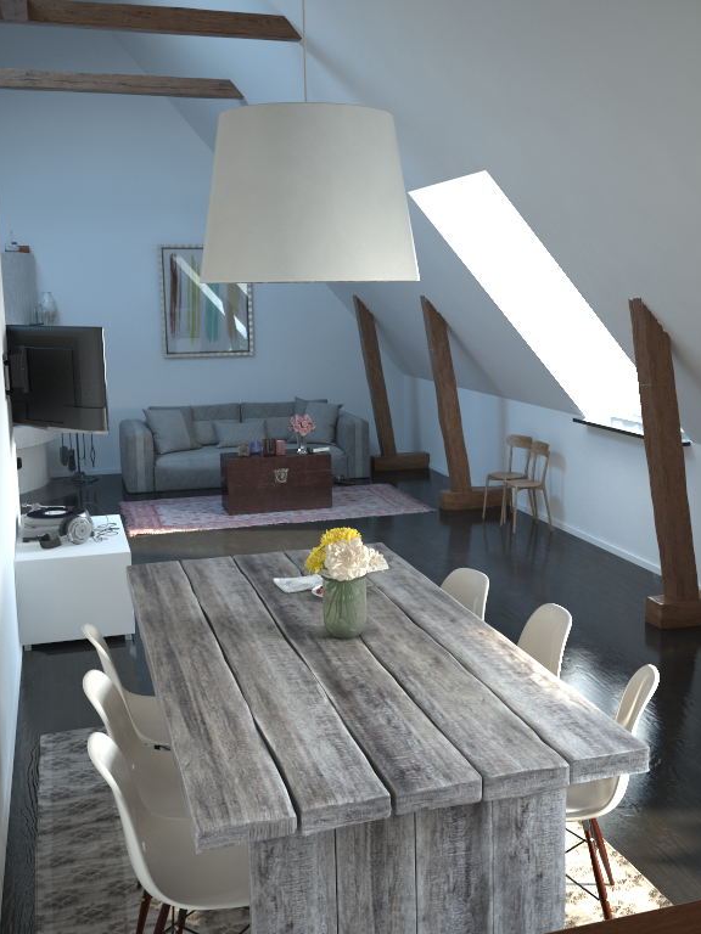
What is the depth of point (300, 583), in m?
4.221
